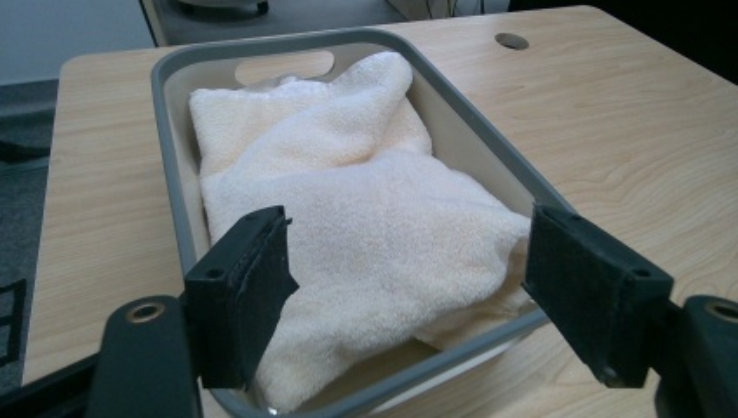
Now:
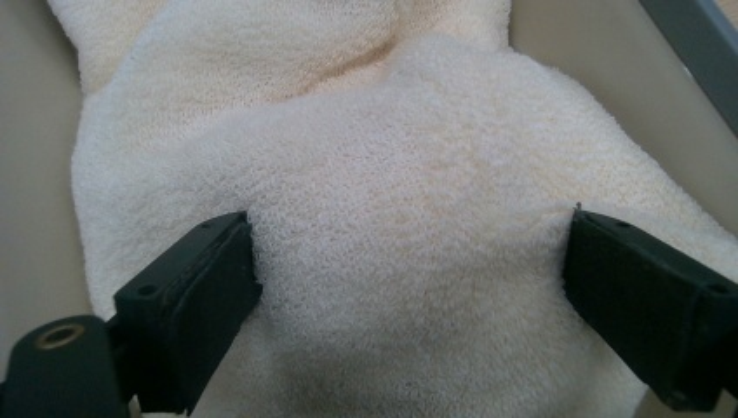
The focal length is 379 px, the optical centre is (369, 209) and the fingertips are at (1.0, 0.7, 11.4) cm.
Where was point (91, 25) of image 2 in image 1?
[218, 143]
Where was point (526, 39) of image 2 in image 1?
[441, 156]
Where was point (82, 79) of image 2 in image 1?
[201, 171]
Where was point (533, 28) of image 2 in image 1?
[443, 153]
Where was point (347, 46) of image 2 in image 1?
[349, 152]
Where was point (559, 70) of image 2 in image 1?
[456, 169]
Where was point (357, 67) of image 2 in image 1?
[354, 163]
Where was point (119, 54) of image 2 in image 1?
[228, 157]
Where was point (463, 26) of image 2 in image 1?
[408, 148]
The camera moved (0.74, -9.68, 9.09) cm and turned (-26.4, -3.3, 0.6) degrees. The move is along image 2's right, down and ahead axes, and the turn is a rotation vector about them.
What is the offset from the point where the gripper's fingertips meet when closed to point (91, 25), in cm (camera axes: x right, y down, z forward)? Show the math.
Match in image 1: (218, 143)
Lens distortion: small
Corrected for the turn = (218, 143) rotated by (26.4, 3.3, -0.6) degrees = (212, -63)
Shift in x = 212 - 91 = 121 px
Pixels from centre = 212 - 369 = -157 px
Depth = (focal length * move right - pixels from centre * move ahead) / shift = (379 * 0.74 - (-157) * 9.09) / 121 = (280.46 - (-1427.13)) / 121 = 1707.59 / 121 = 14.1 cm
Right of the camera ~ -10.5 cm
Down from the camera ~ -6.9 cm
Offset = (right, down, depth) - fingertips = (-10.5, -6.9, 14.1) - (1.0, 0.7, 11.4) = (-11.5, -7.6, 2.7) cm
Is that point where the fingertips would close? no
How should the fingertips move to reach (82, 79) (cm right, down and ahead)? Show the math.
Match in image 1: (201, 171)
Lens distortion: small
Corrected for the turn = (201, 171) rotated by (26.4, 3.3, -0.6) degrees = (199, -23)
Shift in x = 199 - 82 = 117 px
Pixels from centre = 199 - 369 = -170 px
Depth = (focal length * move right - pixels from centre * move ahead) / shift = (379 * 0.74 - (-170) * 9.09) / 117 = (280.46 - (-1545.3)) / 117 = 1825.76 / 117 = 15.6 cm
Right of the camera = (x - centre x) * depth / focal length = (82 - 369) * 15.6 / 379 = -11.8 cm
Down from the camera = (y - centre y) * depth / focal length = (79 - 209) * 15.6 / 379 = -5.4 cm
Offset = (right, down, depth) - fingertips = (-11.8, -5.4, 15.6) - (1.0, 0.7, 11.4) = (-12.8, -6.1, 4.2) cm
Is that point where the fingertips would close? no
